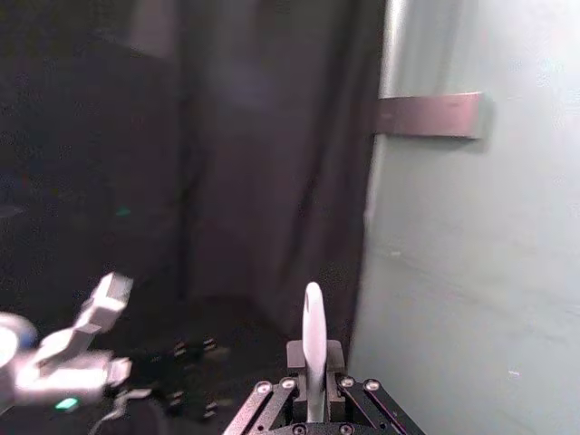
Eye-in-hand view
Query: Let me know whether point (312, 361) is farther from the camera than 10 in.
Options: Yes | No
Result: No
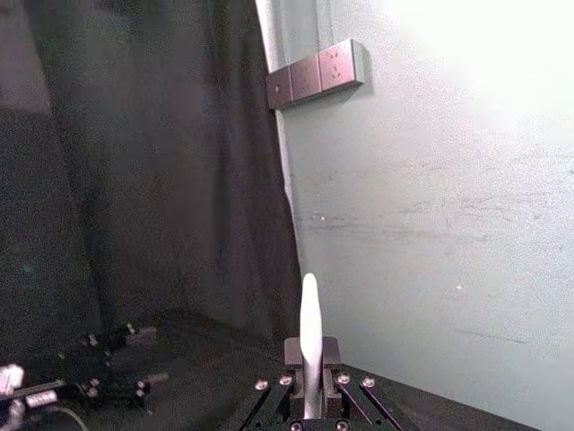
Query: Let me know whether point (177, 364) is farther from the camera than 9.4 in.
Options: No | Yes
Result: Yes
